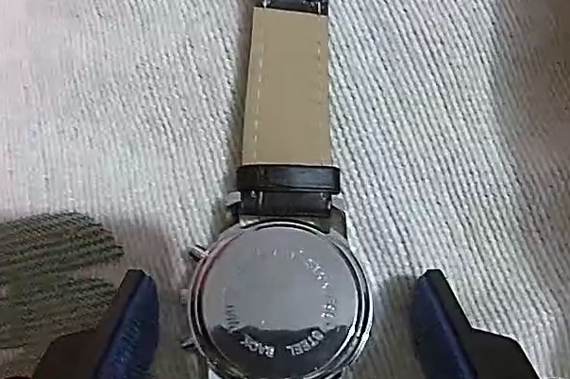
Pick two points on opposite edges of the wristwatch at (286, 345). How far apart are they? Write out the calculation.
True size ≈ 3.5 cm
Opposite edges: (189, 341), (361, 349)
Size in pixels = √((361 − 189)² + (349 − 341)²) = 172 px
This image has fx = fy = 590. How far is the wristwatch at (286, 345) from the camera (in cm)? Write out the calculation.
Distance = focal length × true size ÷ size in pixels = 590 × 3.5 ÷ 172 = 12.0 cm
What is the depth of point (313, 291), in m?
0.115
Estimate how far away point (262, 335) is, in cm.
11.2
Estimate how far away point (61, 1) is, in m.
0.157
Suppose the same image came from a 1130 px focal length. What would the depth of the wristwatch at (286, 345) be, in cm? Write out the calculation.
Distance = focal length × true size ÷ size in pixels = 1130 × 3.5 ÷ 172 = 23.0 cm
